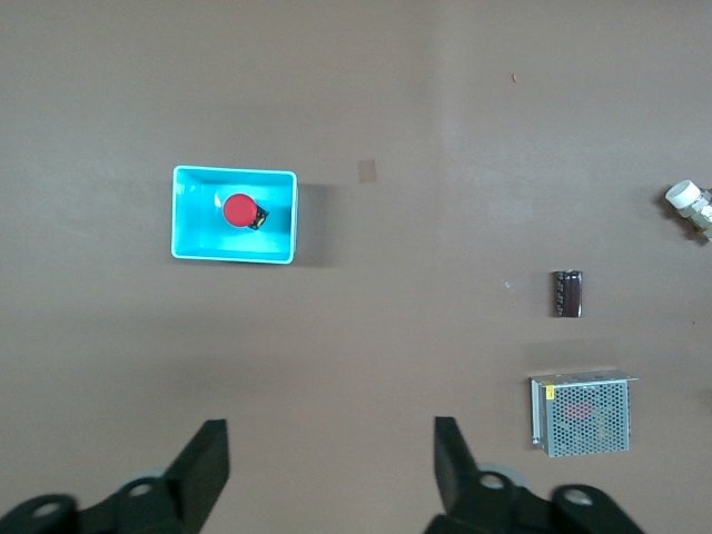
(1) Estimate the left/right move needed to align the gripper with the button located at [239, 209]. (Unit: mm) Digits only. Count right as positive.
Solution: -129
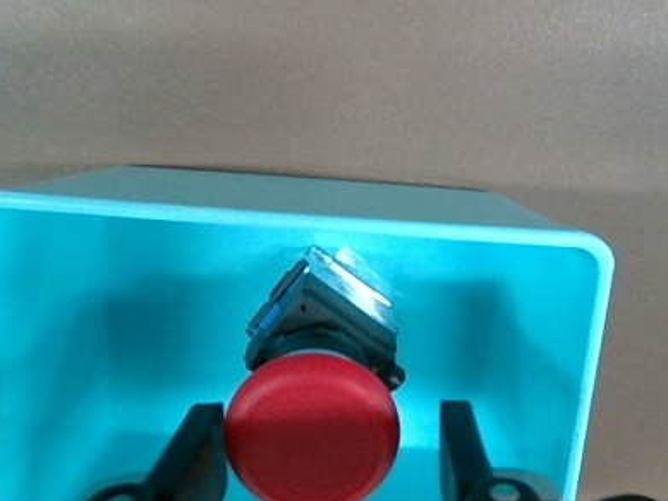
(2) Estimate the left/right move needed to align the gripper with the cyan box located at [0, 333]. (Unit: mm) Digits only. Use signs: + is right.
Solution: -79
